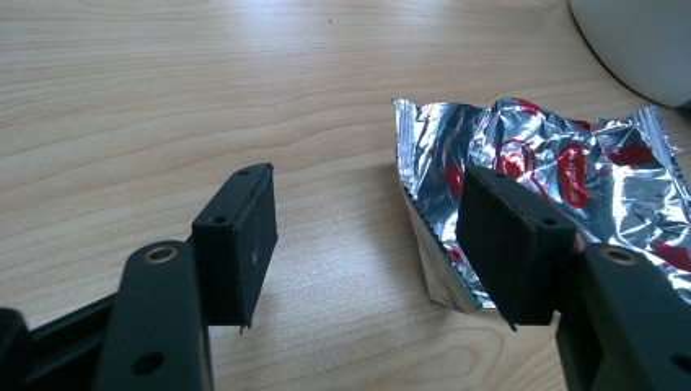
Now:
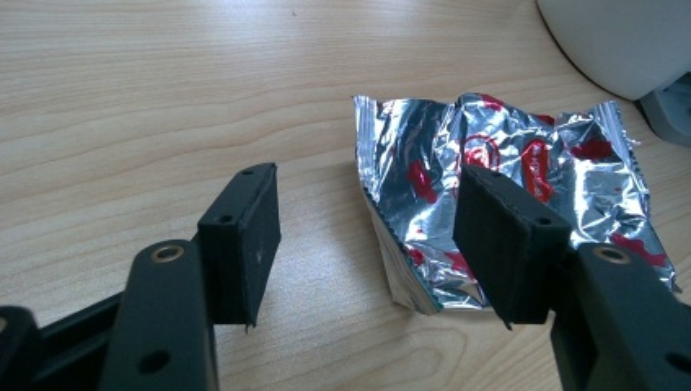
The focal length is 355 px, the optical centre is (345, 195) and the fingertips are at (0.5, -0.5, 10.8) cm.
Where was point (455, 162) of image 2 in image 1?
[491, 165]
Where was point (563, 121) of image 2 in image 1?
[600, 126]
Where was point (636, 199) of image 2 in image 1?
[679, 206]
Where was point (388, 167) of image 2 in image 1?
[427, 168]
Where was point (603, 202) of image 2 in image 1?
[643, 209]
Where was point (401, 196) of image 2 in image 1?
[438, 197]
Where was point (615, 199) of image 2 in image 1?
[656, 206]
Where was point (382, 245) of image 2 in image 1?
[420, 244]
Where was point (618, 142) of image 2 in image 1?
[659, 148]
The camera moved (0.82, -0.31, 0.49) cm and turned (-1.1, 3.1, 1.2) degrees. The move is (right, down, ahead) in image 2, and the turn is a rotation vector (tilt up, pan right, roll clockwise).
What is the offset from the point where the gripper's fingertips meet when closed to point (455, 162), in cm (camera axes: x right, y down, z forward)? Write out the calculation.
In image 1: (491, 165)
Lens distortion: small
Corrected for the turn = (491, 165) rotated by (1.1, -3.1, -1.2) degrees = (469, 156)
Disparity in x = 469 - 455 = 14 px
Pixels from centre = 469 - 345 = 124 px
Depth = (focal length · move right - pixels from centre · move ahead) / disparity = (355 · 0.82 - 124 · 0.49) / 14 = (291.1 - 60.76) / 14 = 230.34 / 14 = 16.5 cm
Right of the camera = (x - centre x) · depth / focal length = (455 - 345) · 16.5 / 355 = 5.1 cm
Down from the camera = (y - centre y) · depth / focal length = (162 - 195) · 16.5 / 355 = -1.5 cm
Offset = (right, down, depth) - fingertips = (5.1, -1.5, 16.5) - (0.5, -0.5, 10.8) = (4.6, -1.0, 5.7) cm
Would the fingertips close on that exact spot? no
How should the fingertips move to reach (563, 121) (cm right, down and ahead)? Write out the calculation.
In image 1: (600, 126)
Lens distortion: small
Corrected for the turn = (600, 126) rotated by (1.1, -3.1, -1.2) degrees = (571, 117)
Disparity in x = 571 - 563 = 8 px, too small to triangulate
Depth ≈ 18.2 cm
Right of the camera ≈ 11.3 cm
Down from the camera ≈ -3.9 cm
Offset = (right, down, depth) - fingertips = (11.3, -3.9, 18.2) - (0.5, -0.5, 10.8) = (10.8, -3.4, 7.4) cm
Would the fingertips close on that exact spot? no
